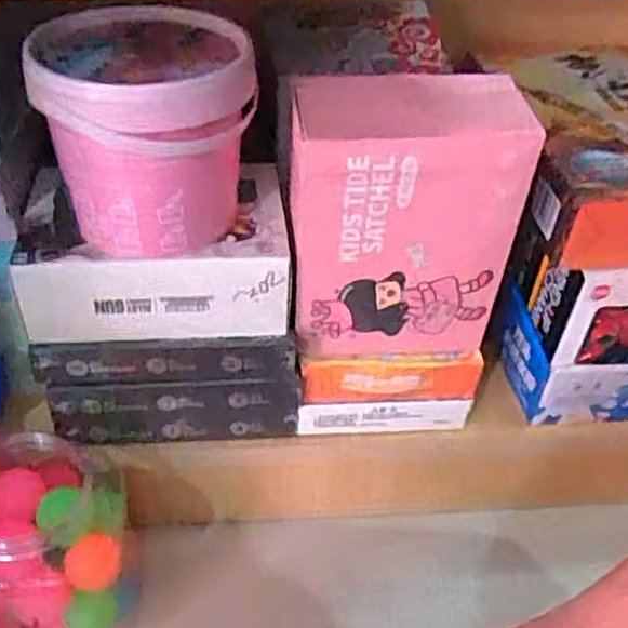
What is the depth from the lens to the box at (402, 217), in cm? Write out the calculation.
Opposite edges: (416, 74), (416, 355)
True size across the line of sight ≈ 19.2 cm
Apparent size = 355 - 74 = 281 px
Focal length ≈ 750 px
Distance = focal length × true size / apparent size = 750 × 19.2 / 281 = 51.2 cm
